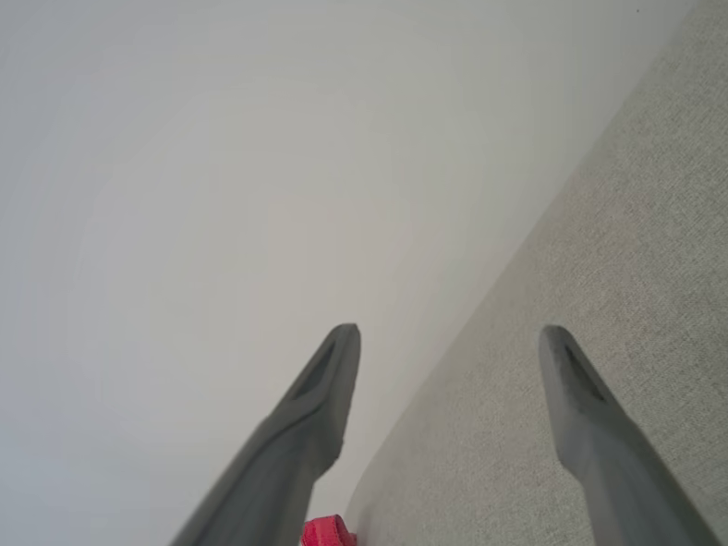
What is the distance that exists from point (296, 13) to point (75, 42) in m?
0.25

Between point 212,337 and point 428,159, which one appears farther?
point 212,337

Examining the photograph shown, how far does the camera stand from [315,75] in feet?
1.72

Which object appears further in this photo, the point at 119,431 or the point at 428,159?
the point at 119,431

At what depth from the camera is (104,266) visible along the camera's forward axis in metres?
0.74

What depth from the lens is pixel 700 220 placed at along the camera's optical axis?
17.9 centimetres

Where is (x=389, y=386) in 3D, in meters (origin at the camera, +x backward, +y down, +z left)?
(-0.814, 0.202, -0.047)

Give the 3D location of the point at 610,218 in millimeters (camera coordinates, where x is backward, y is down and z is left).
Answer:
(-250, -33, -144)

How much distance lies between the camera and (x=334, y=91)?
0.53 metres

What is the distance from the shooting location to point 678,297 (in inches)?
6.92

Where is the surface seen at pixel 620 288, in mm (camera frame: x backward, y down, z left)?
(-215, 7, -131)

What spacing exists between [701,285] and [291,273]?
576 millimetres

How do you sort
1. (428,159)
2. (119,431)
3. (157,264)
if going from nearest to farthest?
(428,159)
(157,264)
(119,431)

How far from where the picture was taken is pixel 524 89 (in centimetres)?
48.2

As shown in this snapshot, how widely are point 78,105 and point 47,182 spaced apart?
0.13m

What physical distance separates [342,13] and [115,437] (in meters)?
0.94

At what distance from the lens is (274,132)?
22.44 inches

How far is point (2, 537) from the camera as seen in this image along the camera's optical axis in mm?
1007

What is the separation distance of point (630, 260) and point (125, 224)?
25.81 inches

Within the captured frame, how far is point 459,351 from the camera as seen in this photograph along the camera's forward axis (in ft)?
1.42

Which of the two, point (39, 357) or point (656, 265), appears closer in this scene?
point (656, 265)

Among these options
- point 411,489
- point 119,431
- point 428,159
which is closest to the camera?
point 411,489

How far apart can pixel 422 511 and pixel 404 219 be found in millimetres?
359
